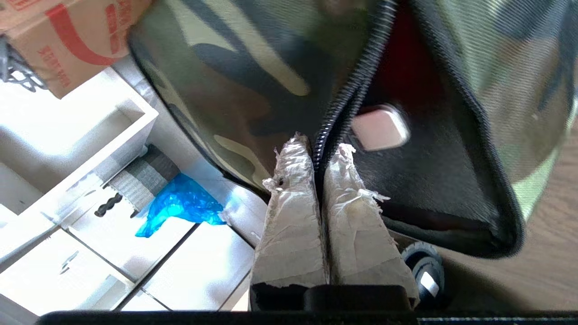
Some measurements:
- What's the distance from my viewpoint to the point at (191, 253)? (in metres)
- 3.08 metres.
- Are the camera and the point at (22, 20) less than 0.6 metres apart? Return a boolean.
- True
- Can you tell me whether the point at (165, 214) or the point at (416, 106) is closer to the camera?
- The point at (416, 106).
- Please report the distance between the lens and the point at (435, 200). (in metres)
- 0.18 metres.
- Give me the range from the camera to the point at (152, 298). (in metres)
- 2.94 metres.
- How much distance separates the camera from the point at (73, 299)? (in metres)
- 2.64 metres.
